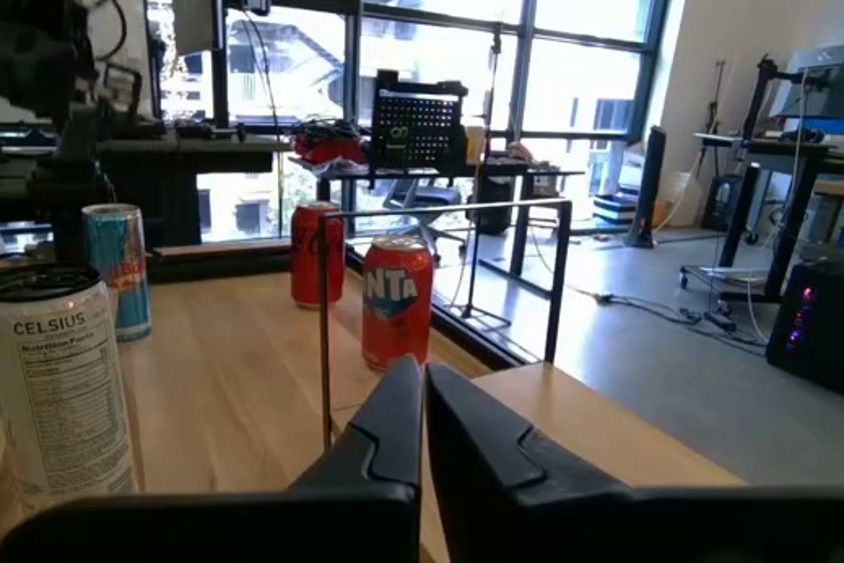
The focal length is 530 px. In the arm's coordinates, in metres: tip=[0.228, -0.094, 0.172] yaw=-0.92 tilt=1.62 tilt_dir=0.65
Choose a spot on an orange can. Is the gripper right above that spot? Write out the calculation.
Orange can: at (399, 303)
Going straight down, the gripper lands: below the picture
Gap right in the picture: about 0.010 m
Gap up in the picture: about 0.355 m
Picture right, in the arm's axes = (cos(yaw), sin(yaw)) = (cos(-0.92), sin(-0.92)) = (0.606, -0.796)
Picture up, in the arm's axes = (-sin(yaw), cos(yaw)) = (0.796, 0.606)
Move = gap right * picture right + gap up * picture up = 0.010 * (0.606, -0.796) + 0.355 * (0.796, 0.606) = (0.289, 0.207) m
Goal = tip + move = (0.228, -0.094) + (0.289, 0.207) = (0.517, 0.113) m
Length of the move = sqrt(0.289^2 + 0.207^2) = 0.355 m
Lined up (within 0.02 m)? 0.355 >= 0.02, so no
